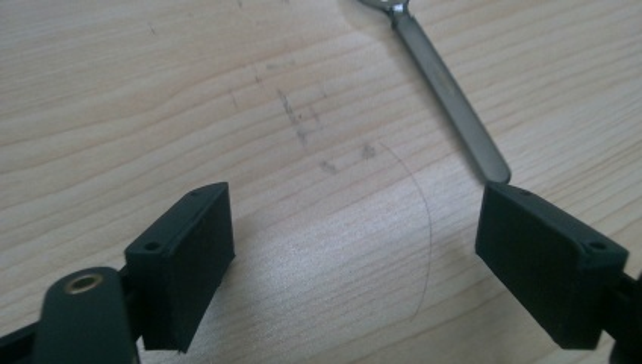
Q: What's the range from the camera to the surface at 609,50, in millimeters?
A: Around 155mm.
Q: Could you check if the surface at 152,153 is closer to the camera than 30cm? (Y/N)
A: Y
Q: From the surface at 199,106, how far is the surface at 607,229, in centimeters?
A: Looks like 16.6cm.
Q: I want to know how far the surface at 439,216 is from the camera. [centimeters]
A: About 12.3cm.
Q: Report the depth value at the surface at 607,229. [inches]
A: The surface at 607,229 sits about 4.8in away.
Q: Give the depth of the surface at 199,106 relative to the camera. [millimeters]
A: I'd say 136mm.
